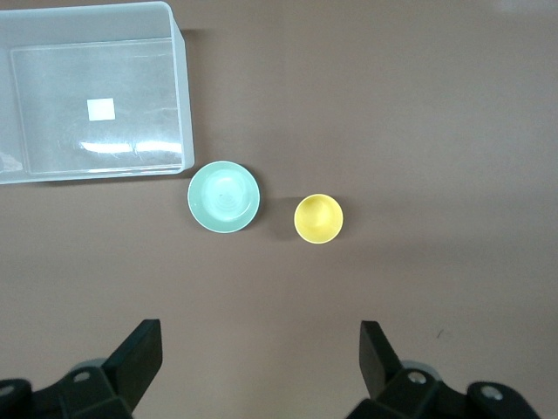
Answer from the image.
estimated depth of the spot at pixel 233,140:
591 mm
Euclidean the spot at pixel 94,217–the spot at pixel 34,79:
255 mm
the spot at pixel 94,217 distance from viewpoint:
604 mm
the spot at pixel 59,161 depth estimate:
593 mm
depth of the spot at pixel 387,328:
632 mm
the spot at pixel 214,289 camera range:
622 mm
